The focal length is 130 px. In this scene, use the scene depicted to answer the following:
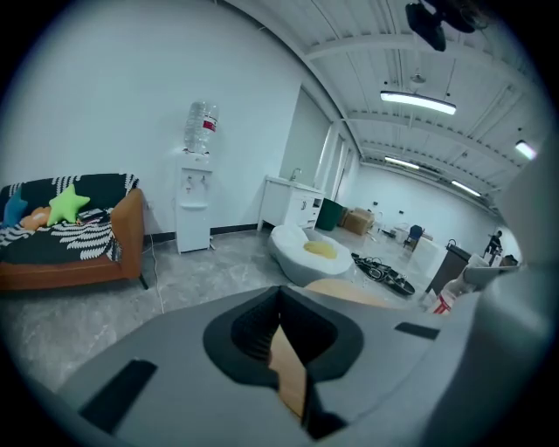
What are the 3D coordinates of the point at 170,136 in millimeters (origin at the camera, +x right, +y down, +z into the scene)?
(-892, -724, 797)

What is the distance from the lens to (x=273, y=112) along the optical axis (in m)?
1.373

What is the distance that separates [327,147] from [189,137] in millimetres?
2975

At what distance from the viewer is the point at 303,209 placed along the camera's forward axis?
1.818 meters

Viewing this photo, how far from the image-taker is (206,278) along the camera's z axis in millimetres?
846

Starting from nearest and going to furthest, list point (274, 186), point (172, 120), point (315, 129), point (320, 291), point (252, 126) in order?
point (320, 291)
point (172, 120)
point (252, 126)
point (274, 186)
point (315, 129)

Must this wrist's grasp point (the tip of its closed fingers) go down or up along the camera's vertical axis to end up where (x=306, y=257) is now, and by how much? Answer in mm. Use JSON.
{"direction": "down", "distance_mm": 220}

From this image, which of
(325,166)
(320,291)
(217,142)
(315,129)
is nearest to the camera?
(320,291)

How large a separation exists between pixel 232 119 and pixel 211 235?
1.296 m

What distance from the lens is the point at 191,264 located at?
3.033 ft

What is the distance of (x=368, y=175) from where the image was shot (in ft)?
15.469

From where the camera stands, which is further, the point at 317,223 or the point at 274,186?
the point at 317,223

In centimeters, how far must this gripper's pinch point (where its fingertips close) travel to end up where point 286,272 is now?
100.6

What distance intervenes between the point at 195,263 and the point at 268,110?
183.7 centimetres

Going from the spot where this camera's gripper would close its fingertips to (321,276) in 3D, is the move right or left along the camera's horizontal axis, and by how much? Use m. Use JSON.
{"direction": "right", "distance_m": 0.319}

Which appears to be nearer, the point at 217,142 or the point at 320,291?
the point at 320,291

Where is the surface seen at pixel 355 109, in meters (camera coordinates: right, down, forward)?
(1.776, -2.615, 2.195)

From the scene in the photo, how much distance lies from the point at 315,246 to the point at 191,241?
3.812 ft

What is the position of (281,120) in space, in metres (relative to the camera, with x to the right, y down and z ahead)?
(0.055, -1.382, 1.513)

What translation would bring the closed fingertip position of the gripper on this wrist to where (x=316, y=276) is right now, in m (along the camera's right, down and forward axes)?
(0.282, 0.343, 0.808)

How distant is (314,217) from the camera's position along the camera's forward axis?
2210mm

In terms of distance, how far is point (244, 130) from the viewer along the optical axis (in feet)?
4.084

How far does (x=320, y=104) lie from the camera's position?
6.683 ft

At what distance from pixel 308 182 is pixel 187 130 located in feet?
7.887

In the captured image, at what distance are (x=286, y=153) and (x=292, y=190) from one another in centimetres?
88.0

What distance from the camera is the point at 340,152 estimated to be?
3.450 m

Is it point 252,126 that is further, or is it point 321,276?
point 252,126
